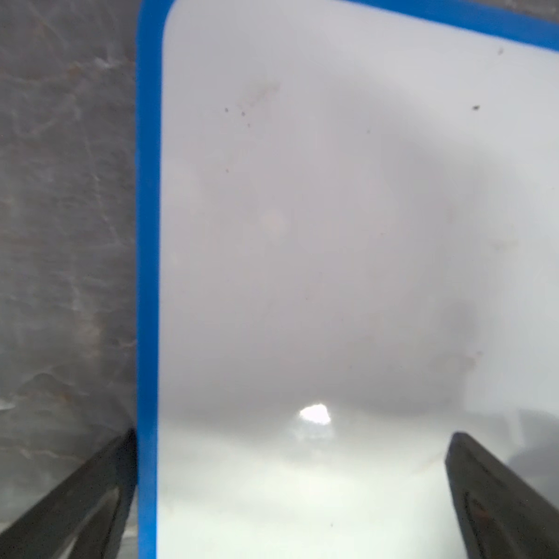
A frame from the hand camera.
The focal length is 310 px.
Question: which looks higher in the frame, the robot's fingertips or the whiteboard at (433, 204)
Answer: the whiteboard at (433, 204)

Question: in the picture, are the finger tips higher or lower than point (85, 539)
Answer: higher

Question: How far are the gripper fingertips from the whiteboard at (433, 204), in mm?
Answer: 82

